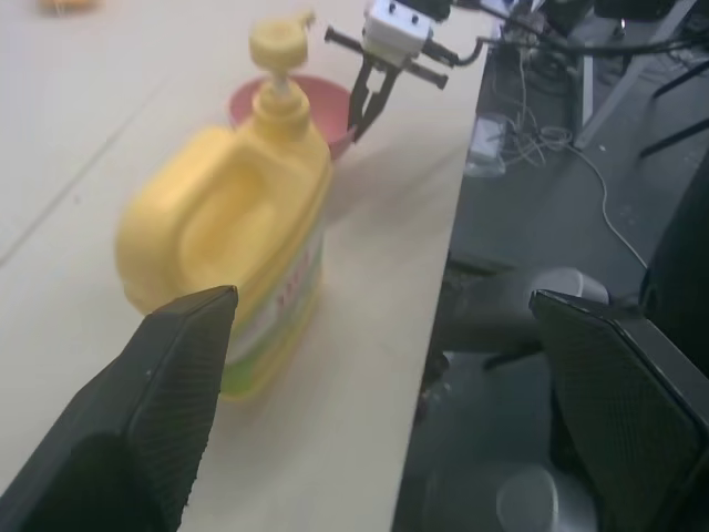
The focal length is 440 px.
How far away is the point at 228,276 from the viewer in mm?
203

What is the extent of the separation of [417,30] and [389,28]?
0.072 feet

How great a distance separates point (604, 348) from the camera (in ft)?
0.243

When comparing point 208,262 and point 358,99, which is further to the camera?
point 358,99

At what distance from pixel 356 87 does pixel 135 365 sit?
39.7 cm

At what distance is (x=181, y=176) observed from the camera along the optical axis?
7.08 inches

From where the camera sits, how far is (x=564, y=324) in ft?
0.289

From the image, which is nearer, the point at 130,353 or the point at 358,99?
the point at 130,353

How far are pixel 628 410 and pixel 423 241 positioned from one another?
367 millimetres

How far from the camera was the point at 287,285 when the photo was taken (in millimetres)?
254

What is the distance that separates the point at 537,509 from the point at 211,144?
407mm

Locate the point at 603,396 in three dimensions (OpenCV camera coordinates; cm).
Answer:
(4.2, 2.2, 7.3)

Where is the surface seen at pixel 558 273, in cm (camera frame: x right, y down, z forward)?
(24.1, 0.8, 51.5)

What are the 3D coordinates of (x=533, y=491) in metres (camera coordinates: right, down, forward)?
(0.166, 0.209, 0.403)

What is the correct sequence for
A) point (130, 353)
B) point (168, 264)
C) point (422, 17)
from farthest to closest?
point (422, 17), point (168, 264), point (130, 353)

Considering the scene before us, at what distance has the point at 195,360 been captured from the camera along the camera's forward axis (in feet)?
0.244

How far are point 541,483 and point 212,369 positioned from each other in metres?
0.420

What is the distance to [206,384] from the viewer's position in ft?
0.262

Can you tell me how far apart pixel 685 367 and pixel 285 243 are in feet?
0.618

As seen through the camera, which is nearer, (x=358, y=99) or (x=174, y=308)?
(x=174, y=308)

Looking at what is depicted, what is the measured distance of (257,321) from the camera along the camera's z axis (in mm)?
239

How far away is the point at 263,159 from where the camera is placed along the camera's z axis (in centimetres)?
21.5

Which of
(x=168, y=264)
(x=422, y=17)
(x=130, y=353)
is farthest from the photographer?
(x=422, y=17)
